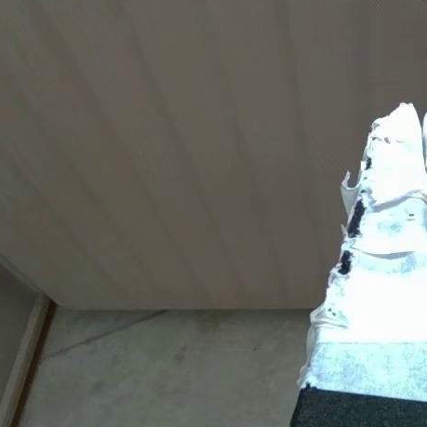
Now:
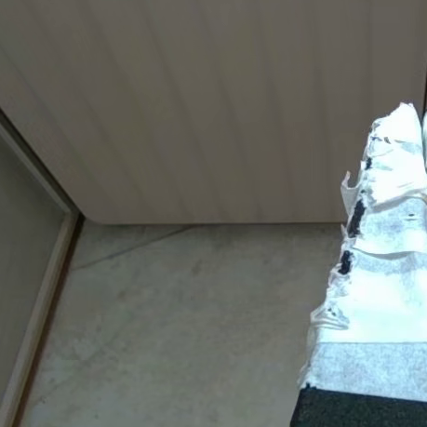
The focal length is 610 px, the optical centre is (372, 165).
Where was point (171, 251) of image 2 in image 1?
[153, 335]
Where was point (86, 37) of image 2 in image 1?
[40, 147]
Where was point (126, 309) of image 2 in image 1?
[103, 404]
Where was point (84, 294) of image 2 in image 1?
[56, 386]
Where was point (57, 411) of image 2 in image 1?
out of view
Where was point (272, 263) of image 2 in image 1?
[262, 350]
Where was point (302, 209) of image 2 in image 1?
[295, 297]
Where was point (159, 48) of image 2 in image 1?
[125, 158]
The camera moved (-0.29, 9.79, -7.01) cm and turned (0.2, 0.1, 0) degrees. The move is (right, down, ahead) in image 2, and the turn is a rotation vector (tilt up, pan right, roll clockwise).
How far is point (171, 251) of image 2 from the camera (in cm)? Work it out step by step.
Same point in image 1: (153, 335)
Lens distortion: small
Corrected for the turn = (153, 335) rotated by (-0.2, -0.1, 0) degrees = (152, 337)
Disparity in y = 337 - 251 = 86 px
Pixels from centre = 337 - 165 = 172 px
Depth = (focal length * move down - pixels from centre * move ahead) / disparity = (610 * 9.79 - 172 * (-7.01)) / 86 = (5971.9 - (-1205.72)) / 86 = 7177.62 / 86 = 83.5 cm
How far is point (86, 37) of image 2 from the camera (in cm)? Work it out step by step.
Same point in image 1: (40, 147)
Lens distortion: small
Corrected for the turn = (40, 147) rotated by (-0.2, -0.1, 0) degrees = (39, 149)
Disparity in y = 149 - 37 = 112 px
Pixels from centre = 149 - 165 = -16 px
Depth = (focal length * move down - pixels from centre * move ahead) / disparity = (610 * 9.79 - (-16) * (-7.01)) / 112 = (5971.9 - 112.16) / 112 = 5859.74 / 112 = 52.3 cm
